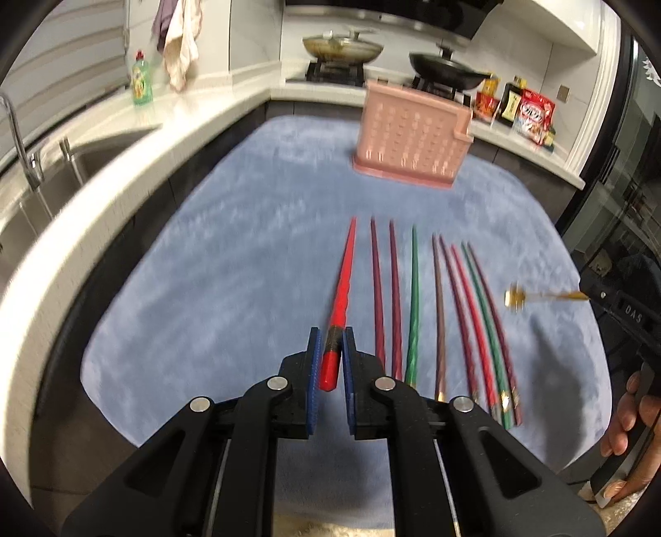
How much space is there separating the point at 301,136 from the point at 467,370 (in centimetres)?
49.0

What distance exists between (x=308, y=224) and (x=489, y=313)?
0.234 metres

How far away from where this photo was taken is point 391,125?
1.070ft

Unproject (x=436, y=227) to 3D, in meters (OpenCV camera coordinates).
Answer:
(0.143, -0.054, 0.322)

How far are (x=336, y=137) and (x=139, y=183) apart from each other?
38.6 centimetres

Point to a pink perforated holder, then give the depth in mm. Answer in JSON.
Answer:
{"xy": [409, 136], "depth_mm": 339}

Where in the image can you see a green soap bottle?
(141, 81)

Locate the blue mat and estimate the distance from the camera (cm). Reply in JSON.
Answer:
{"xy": [231, 264], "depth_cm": 24.3}

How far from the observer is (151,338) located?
0.593 feet

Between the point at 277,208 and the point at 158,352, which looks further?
the point at 277,208

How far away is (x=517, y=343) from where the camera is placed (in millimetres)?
219

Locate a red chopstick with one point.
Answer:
(344, 285)

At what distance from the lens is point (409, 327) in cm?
22.2

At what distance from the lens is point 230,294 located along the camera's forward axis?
223 millimetres

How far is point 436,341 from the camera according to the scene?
0.214 metres

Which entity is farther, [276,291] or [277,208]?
[277,208]

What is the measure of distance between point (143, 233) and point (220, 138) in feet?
0.919

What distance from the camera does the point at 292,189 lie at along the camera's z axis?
1.103 feet

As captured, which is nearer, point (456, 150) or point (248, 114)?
point (456, 150)

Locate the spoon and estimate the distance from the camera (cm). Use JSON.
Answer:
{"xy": [537, 295], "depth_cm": 26.7}

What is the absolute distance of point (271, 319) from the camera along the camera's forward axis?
0.212 m

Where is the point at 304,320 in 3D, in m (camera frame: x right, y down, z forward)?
(-0.023, 0.045, 0.215)
